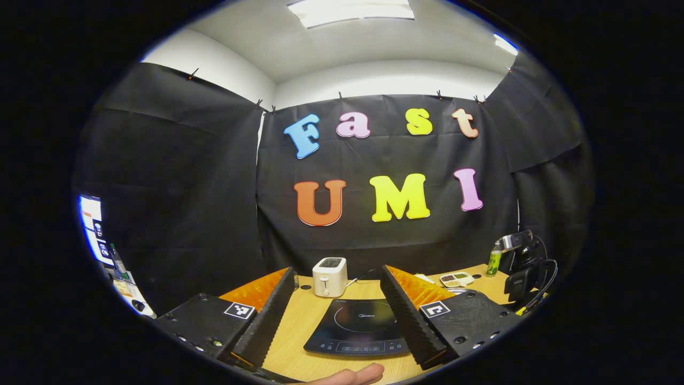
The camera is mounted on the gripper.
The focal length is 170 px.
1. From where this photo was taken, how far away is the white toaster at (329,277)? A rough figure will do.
Its depth is about 59 cm.
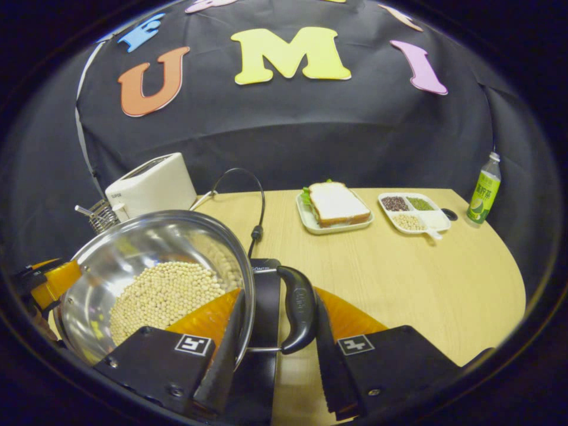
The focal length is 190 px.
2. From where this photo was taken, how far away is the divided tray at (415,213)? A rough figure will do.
Its depth is about 36 cm.
